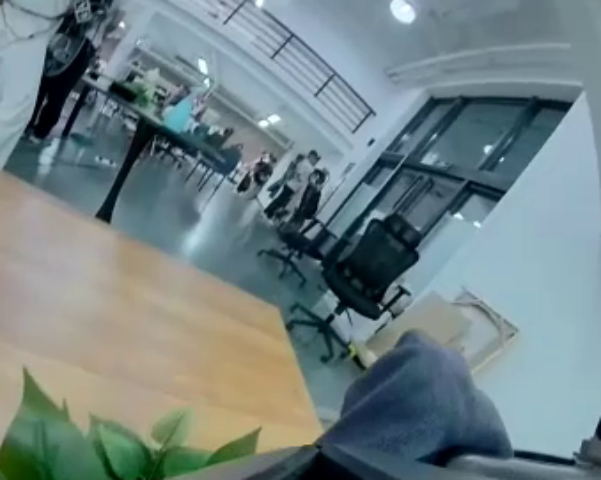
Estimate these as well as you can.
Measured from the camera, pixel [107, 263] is 535 mm away.
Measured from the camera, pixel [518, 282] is 2076 mm away.
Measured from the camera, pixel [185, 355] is 447 mm away.
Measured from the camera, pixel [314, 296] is 3094 mm away.
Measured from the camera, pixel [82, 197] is 1822 mm away.
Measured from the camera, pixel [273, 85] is 5879 mm away.
